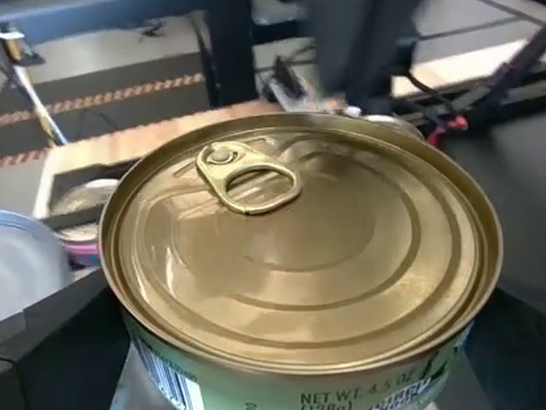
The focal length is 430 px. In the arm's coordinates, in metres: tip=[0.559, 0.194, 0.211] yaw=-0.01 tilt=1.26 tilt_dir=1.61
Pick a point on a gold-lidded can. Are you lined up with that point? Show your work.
Gold-lidded can: pixel (301, 233)
Spot straight below the gripper: (296, 276)
Error right in the picture ~ 0.003 m
Error up in the picture ~ -0.005 m (measured parallel to the ground, though from here the point appears above the landing spot)
Picture right, in the arm's axes = (cos(yaw), sin(yaw)) = (cos(-0.01), sin(-0.01)) = (1.000, -0.010)
Picture up, in the arm's axes = (-sin(yaw), cos(yaw)) = (0.010, 1.000)
Move = error right * picture right + error up * picture up = 0.003 * (1.000, -0.010) + (-0.005) * (0.010, 1.000) = (0.003, -0.005) m
New position = tip + move = (0.559, 0.194) + (0.003, -0.005) = (0.562, 0.189) m
Distance to move = sqrt(0.003**2 + (-0.005)**2) = 0.006 m
Lined up (within 0.02 m)? 0.006 < 0.02, so yes
